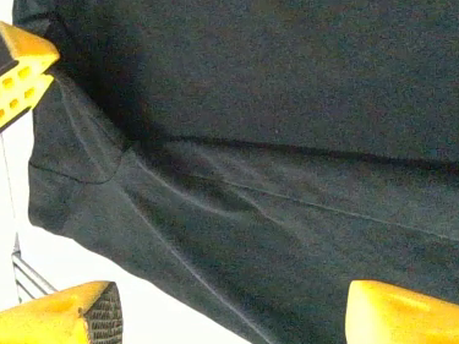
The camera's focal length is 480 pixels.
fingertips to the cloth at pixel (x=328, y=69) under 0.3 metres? Yes
